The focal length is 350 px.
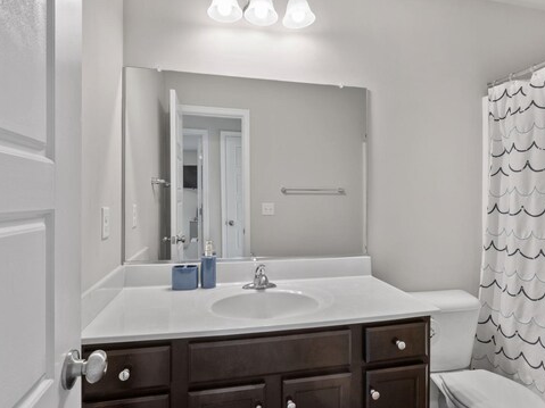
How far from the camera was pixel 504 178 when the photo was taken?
5.98ft

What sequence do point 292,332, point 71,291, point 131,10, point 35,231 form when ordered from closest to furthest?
point 35,231 < point 71,291 < point 292,332 < point 131,10

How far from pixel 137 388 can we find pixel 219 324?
11.2 inches

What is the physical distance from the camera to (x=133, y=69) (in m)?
1.59

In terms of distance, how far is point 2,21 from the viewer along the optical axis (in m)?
0.47

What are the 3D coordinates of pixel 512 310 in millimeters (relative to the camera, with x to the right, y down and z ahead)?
(1231, 547, 1756)

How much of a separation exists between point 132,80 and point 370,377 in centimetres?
155

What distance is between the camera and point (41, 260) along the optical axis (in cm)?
59

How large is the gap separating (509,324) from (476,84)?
52.4 inches

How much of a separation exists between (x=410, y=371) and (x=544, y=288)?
88 cm

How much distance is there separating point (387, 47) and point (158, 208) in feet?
4.76

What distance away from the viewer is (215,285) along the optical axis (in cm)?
158

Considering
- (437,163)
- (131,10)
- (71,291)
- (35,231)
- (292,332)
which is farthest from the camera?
(437,163)

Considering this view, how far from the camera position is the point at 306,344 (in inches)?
45.7

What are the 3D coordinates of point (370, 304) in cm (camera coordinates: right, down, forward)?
(38, 38, 134)

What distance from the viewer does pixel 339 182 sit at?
1797mm

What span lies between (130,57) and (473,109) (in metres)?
1.85

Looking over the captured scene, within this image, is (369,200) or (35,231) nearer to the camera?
(35,231)

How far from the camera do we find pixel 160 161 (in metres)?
1.63

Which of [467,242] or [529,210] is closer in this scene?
[529,210]

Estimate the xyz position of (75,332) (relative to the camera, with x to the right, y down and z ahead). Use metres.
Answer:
(-0.40, 0.26, 0.74)

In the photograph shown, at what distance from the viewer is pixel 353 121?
1.81 meters

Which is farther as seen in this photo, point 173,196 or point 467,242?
point 467,242
